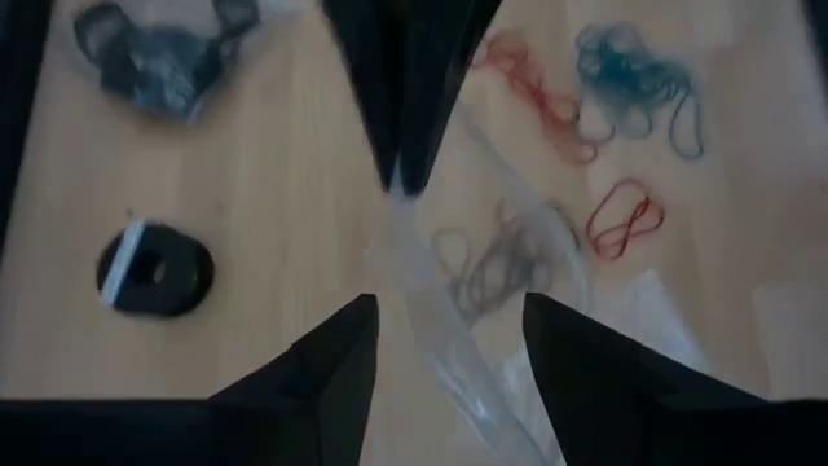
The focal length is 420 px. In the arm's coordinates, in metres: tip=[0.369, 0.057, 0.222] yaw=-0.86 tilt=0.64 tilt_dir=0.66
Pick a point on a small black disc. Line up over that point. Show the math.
Small black disc: at (154, 269)
Going straight down, the gripper lands at: (419, 343)
Gap right in the picture ≈ -0.193 m
Gap up in the picture ≈ 0.050 m
Picture right, in the arm's axes = (cos(yaw), sin(yaw)) = (cos(-0.86), sin(-0.86)) = (0.652, -0.758)
Picture up, in the arm's axes = (-sin(yaw), cos(yaw)) = (0.758, 0.652)
Move = gap right × picture right + gap up × picture up = -0.193 × (0.652, -0.758) + 0.050 × (0.758, 0.652) = (-0.088, 0.179) m
Goal = tip + move = (0.369, 0.057) + (-0.088, 0.179) = (0.281, 0.236) m
Distance to move = √((-0.088)² + 0.179²) = 0.199 m
Already lined up (within 0.02 m)? 0.199 ≥ 0.02, so no
